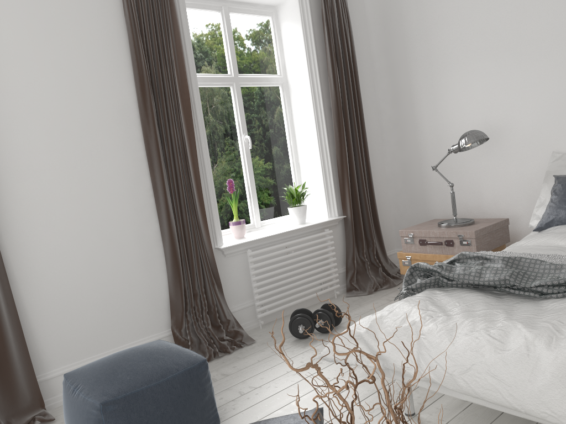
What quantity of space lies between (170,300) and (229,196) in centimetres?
110

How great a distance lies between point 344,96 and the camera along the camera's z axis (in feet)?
14.0

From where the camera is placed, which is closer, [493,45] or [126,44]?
[126,44]

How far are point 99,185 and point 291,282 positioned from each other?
1714mm

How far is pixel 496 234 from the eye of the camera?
362cm

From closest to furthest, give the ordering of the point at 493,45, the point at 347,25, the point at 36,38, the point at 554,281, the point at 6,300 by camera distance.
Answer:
the point at 554,281, the point at 6,300, the point at 36,38, the point at 493,45, the point at 347,25

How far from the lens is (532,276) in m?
2.08

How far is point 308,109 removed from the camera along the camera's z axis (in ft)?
14.1

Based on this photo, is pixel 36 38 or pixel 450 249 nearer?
pixel 36 38

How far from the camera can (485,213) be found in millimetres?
4099

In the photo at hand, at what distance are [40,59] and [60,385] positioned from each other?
6.24ft

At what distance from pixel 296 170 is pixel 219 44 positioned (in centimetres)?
128

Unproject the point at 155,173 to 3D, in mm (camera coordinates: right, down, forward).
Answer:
(-838, -253, 3223)

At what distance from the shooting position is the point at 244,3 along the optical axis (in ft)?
13.7

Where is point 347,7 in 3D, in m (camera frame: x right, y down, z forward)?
(0.58, -1.82, 4.37)

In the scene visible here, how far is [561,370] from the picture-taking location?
5.04ft

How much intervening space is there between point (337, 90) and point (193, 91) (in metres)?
1.37

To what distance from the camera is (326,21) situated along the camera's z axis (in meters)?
4.22

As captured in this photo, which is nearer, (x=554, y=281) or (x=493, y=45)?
(x=554, y=281)

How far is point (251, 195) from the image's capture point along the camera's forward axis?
4.18 meters

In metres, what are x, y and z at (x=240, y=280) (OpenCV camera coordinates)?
(-0.32, 0.52, 3.70)

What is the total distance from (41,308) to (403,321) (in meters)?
2.04

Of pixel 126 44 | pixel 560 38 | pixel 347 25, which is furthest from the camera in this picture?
pixel 347 25
